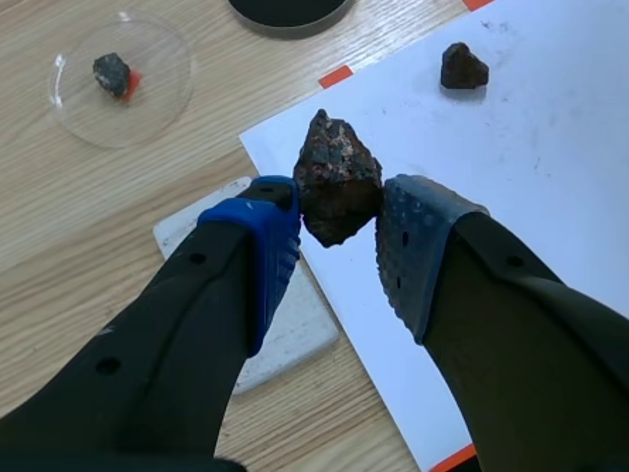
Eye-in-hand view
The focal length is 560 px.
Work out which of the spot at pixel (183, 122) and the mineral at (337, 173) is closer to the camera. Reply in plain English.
The nearer to the camera, of the spot at pixel (183, 122) and the mineral at (337, 173), is the mineral at (337, 173).
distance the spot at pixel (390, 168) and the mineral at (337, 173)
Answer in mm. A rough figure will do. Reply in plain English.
Taking depth into account, the spot at pixel (390, 168) and the mineral at (337, 173) are 174 mm apart.
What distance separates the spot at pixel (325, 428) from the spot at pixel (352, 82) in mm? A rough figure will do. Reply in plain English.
The Euclidean distance from the spot at pixel (325, 428) to the spot at pixel (352, 82) measures 189 mm.
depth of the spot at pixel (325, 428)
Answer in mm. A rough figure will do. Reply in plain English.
The spot at pixel (325, 428) sits 278 mm from the camera.
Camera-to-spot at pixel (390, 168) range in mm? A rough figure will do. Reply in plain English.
The estimated depth of the spot at pixel (390, 168) from the camera is 304 mm.
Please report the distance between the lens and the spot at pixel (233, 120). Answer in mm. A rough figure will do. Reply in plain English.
The range from the camera to the spot at pixel (233, 120) is 319 mm.
